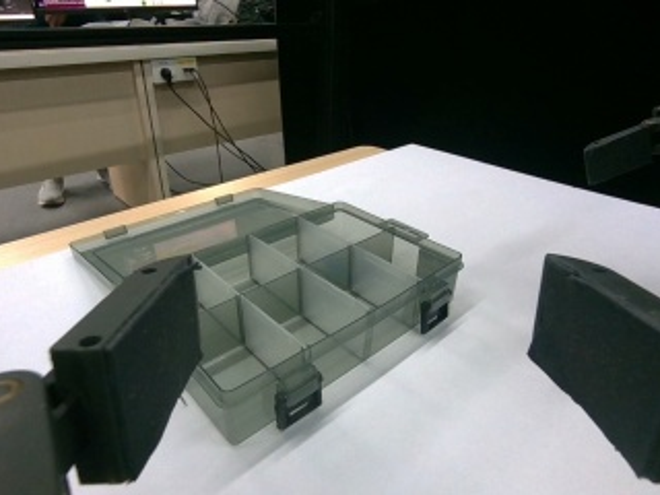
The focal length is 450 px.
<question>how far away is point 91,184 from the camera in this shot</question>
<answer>231.6 centimeters</answer>
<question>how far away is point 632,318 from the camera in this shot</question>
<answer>5.9 centimeters</answer>
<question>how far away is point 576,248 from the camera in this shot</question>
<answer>42.0 centimeters</answer>
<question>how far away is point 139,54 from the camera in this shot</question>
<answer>118.0 centimeters</answer>
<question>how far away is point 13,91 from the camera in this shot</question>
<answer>109.6 centimeters</answer>
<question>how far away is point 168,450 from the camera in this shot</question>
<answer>22.4 centimeters</answer>
